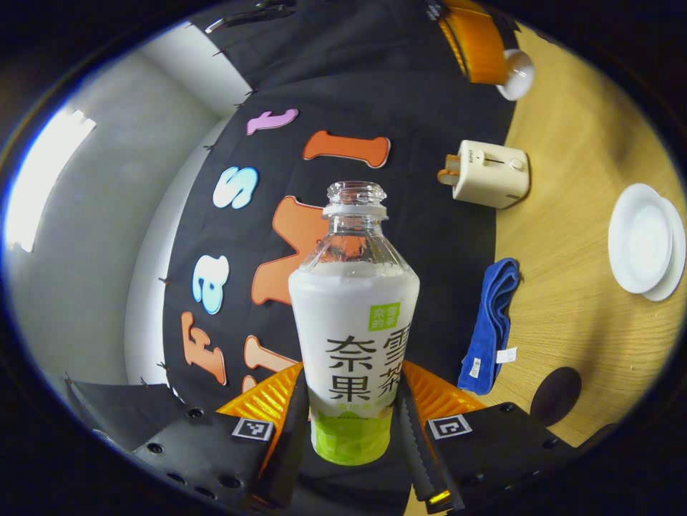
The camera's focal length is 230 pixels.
Which is the more faraway one, point (516, 211) or point (446, 144)?
point (446, 144)
Which is the more faraway one, point (487, 209) or point (167, 351)?
point (167, 351)
Which is the more faraway one, point (413, 232) or point (512, 278)?
point (413, 232)
Can you tell how far point (318, 233) is from the camera (centimeters)? Digits only.
61.3
Distance of point (512, 278) relative to point (487, 209) (centimeters)? Digits only.
31.2
